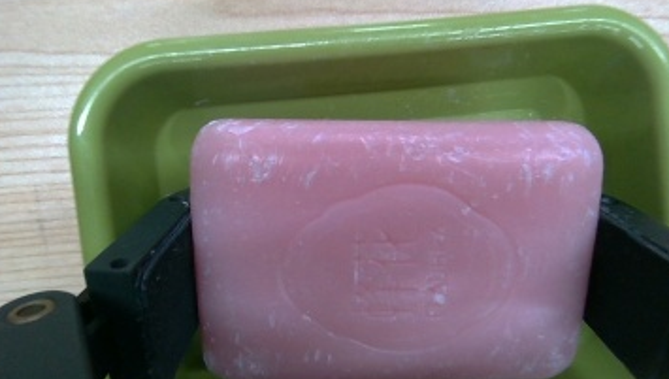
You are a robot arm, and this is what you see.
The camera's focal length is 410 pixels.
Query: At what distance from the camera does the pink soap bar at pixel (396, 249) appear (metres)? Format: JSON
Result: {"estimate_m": 0.072}
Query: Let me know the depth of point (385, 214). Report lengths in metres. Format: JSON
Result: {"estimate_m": 0.071}
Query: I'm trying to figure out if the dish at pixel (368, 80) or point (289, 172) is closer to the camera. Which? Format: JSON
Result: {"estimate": "point (289, 172)"}
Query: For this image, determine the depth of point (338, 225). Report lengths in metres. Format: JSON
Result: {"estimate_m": 0.072}
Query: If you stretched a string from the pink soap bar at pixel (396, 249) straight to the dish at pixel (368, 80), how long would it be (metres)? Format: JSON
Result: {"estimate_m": 0.044}
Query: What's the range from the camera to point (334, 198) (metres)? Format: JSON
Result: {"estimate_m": 0.071}
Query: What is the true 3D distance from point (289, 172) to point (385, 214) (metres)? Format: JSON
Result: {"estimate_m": 0.018}
